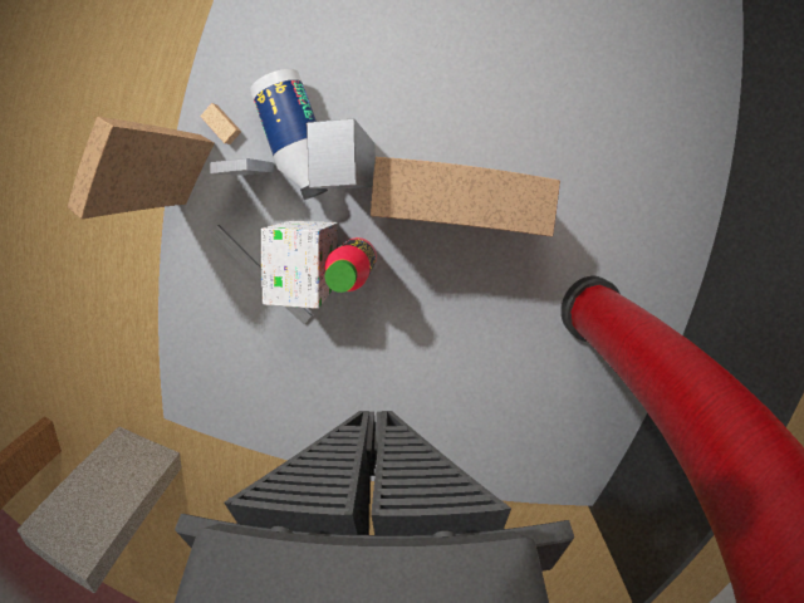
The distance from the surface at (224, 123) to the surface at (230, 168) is 4.1 in.
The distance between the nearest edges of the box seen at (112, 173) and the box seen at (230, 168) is 2.1 in.
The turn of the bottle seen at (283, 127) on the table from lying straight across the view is 70 degrees.
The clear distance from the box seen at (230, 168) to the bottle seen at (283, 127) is 0.5 in.
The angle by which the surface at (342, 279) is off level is 0 degrees.
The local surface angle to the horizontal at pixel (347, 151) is 1 degree.
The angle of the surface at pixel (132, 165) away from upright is 0 degrees.
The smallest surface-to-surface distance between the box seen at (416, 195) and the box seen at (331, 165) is 0.4 in.
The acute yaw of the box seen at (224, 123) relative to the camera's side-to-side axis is 48 degrees.
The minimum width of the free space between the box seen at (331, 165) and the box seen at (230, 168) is 3.6 in.
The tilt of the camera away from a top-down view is 17 degrees.
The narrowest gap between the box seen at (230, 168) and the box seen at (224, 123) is 1.3 in.
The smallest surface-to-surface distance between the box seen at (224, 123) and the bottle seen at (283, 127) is 1.6 in.
